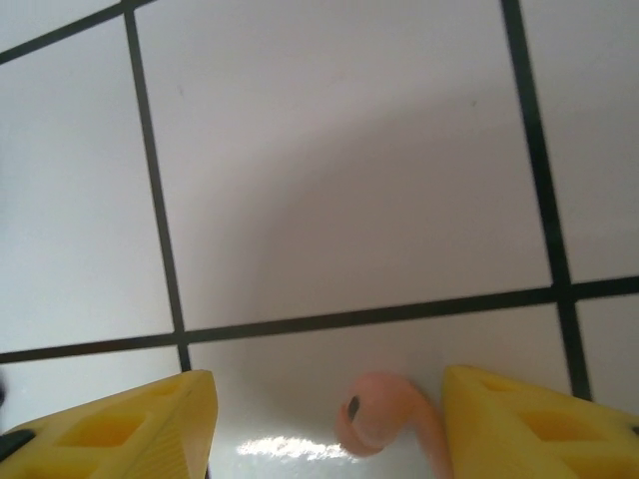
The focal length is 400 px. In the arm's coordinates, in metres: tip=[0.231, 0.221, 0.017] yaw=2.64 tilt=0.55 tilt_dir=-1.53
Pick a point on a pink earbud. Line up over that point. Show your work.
Pink earbud: at (382, 404)
Where the gripper would land: (337, 377)
Gap right in the image ≈ 0.013 m
Gap up in the image ≈ -0.002 m
Image right, in the arm's axes = (cos(yaw), sin(yaw)) = (cos(2.64), sin(2.64)) = (-0.877, 0.481)
Image up, in the arm's axes = (-sin(yaw), cos(yaw)) = (-0.481, -0.877)
Move = gap right × image right + gap up × image up = 0.013 × (-0.877, 0.481) + (-0.002) × (-0.481, -0.877) = (-0.010, 0.008) m
Target = tip + move = (0.231, 0.221) + (-0.010, 0.008) = (0.221, 0.229) m
Length of the move = √((-0.010)² + 0.008²) = 0.013 m
Already lined up (within 0.02 m)? 0.013 < 0.02, so yes
